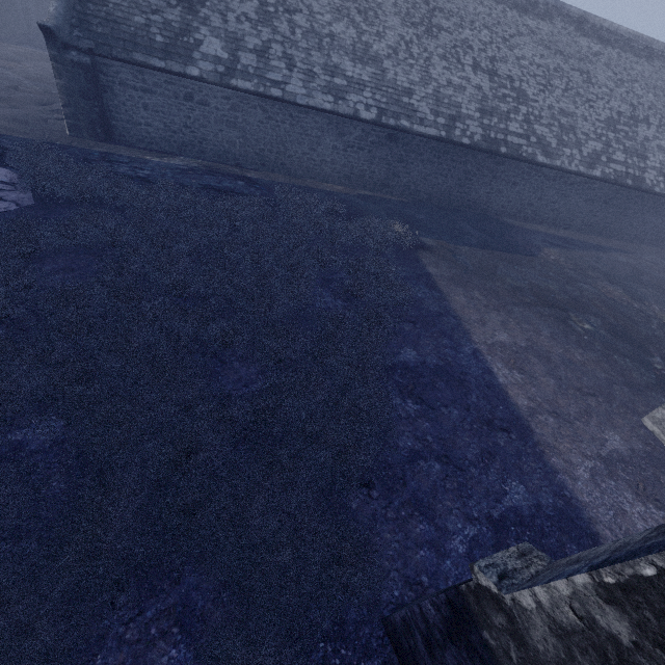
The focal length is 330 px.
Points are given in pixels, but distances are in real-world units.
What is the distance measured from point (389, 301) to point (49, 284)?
7.55 meters

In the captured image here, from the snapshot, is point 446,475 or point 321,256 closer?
point 446,475

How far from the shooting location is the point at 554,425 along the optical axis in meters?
7.11

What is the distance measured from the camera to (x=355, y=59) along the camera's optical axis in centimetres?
1392

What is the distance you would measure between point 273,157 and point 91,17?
7246 millimetres

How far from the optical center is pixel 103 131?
1283 cm

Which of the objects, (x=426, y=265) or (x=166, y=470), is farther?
(x=426, y=265)

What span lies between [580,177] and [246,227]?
17.6m

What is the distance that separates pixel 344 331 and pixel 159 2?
1443 cm

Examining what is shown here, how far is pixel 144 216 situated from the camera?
362 inches

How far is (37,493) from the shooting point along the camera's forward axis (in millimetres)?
3982

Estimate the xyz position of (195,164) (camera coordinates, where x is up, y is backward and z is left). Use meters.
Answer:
(6.84, -13.55, 5.57)

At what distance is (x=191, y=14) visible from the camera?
1232 cm

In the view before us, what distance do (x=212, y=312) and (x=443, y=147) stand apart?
45.2 feet

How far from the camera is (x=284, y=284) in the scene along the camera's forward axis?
7.95 meters

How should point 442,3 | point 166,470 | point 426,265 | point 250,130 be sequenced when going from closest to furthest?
1. point 166,470
2. point 426,265
3. point 250,130
4. point 442,3

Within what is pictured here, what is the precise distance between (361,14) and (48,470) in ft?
61.8

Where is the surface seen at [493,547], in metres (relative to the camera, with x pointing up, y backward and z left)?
(-3.18, -4.93, -2.38)

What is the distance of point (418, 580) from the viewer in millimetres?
4391

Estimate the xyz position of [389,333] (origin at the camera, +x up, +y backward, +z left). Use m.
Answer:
(-0.01, -7.80, -1.33)

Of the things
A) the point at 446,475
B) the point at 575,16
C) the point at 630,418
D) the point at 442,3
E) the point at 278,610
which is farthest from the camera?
the point at 575,16

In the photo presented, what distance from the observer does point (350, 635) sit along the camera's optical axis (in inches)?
151

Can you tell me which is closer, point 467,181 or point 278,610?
point 278,610
